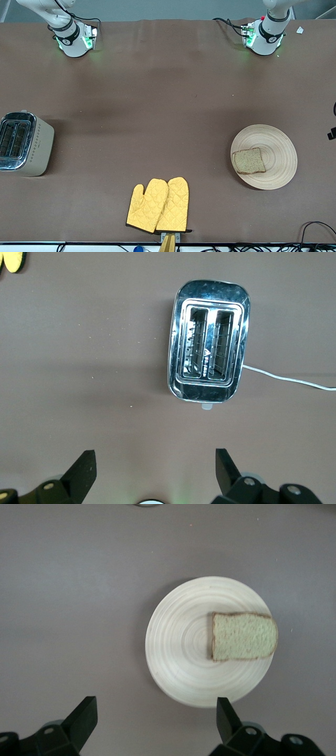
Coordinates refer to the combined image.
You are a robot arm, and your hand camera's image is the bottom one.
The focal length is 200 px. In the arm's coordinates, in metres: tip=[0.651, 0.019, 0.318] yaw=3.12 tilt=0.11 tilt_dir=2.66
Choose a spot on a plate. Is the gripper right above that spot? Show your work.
Plate: at (178, 640)
Going straight down, the gripper lands at: (152, 642)
Offset right in the picture ≈ 0.062 m
Offset up in the picture ≈ -0.002 m
Picture right, in the arm's axes = (cos(yaw), sin(yaw)) = (cos(3.12), sin(3.12)) = (-1.000, 0.022)
Picture up, in the arm's axes = (-sin(yaw), cos(yaw)) = (-0.022, -1.000)
Move = offset right × picture right + offset up × picture up = 0.062 × (-1.000, 0.022) + (-0.002) × (-0.022, -1.000) = (-0.062, 0.003) m
Goal = tip + move = (0.651, 0.019) + (-0.062, 0.003) = (0.589, 0.022) m
Length of the move = √((-0.062)² + 0.003²) = 0.062 m
Lined up (within 0.02 m)? 0.062 ≥ 0.02, so no
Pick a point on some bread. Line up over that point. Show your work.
Bread: at (244, 636)
Going straight down, the gripper lands at: (152, 642)
Offset right in the picture ≈ 0.211 m
Offset up in the picture ≈ 0.009 m
Picture right, in the arm's axes = (cos(yaw), sin(yaw)) = (cos(3.12), sin(3.12)) = (-1.000, 0.022)
Picture up, in the arm's axes = (-sin(yaw), cos(yaw)) = (-0.022, -1.000)
Move = offset right × picture right + offset up × picture up = 0.211 × (-1.000, 0.022) + 0.009 × (-0.022, -1.000) = (-0.211, -0.004) m
Goal = tip + move = (0.651, 0.019) + (-0.211, -0.004) = (0.440, 0.015) m
Length of the move = √((-0.211)² + (-0.004)²) = 0.211 m
Lined up before moving (within 0.02 m)? 0.211 ≥ 0.02, so no
